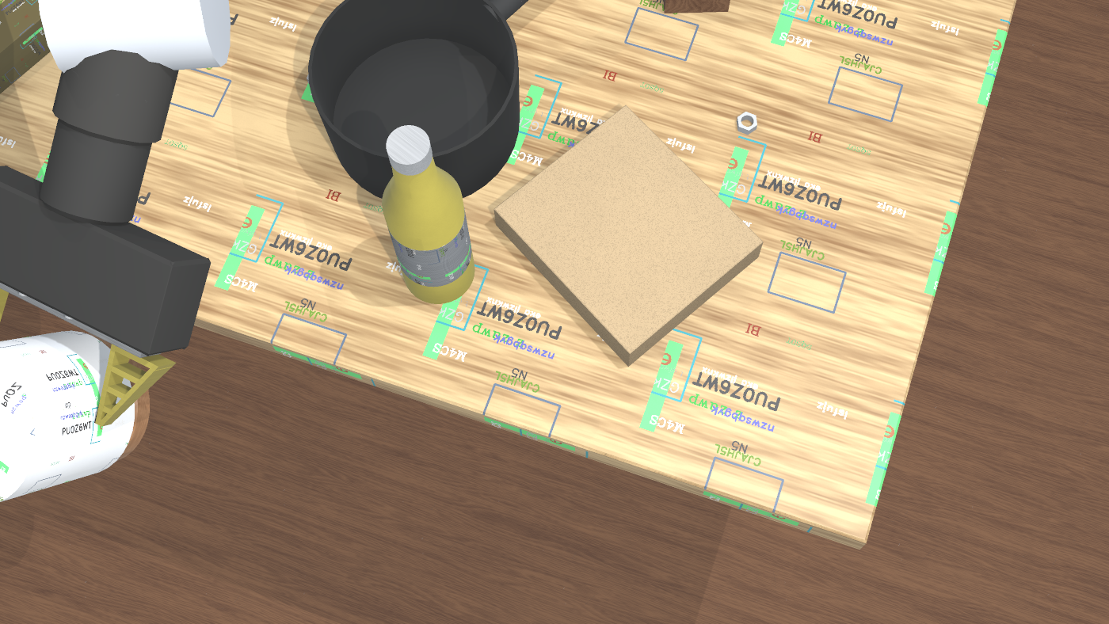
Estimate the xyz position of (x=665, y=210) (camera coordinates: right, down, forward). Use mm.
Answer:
(91, -83, 1157)

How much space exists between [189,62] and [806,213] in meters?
0.604

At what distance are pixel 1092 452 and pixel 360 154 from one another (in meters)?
1.281

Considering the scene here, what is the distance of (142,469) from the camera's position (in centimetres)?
198.2

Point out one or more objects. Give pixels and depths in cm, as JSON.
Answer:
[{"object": "box", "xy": [627, 234], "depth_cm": 115.0}, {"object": "nut", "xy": [749, 118], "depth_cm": 121.9}]

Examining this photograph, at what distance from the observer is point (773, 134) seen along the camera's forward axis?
1.218m

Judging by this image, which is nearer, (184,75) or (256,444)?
(184,75)

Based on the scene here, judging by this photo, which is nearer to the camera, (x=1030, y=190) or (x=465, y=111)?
(x=465, y=111)

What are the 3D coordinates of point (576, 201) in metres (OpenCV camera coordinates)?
(0.018, -0.091, 1.161)

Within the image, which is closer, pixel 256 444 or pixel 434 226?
pixel 434 226

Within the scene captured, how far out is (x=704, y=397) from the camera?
113.7 centimetres

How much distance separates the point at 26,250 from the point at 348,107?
484mm

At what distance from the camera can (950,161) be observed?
3.958ft

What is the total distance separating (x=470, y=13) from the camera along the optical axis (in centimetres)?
119.3

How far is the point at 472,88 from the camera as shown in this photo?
123.3 centimetres

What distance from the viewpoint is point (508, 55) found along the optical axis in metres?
1.182

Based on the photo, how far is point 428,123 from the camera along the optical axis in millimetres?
1222

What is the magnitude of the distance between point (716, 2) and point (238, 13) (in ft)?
1.402
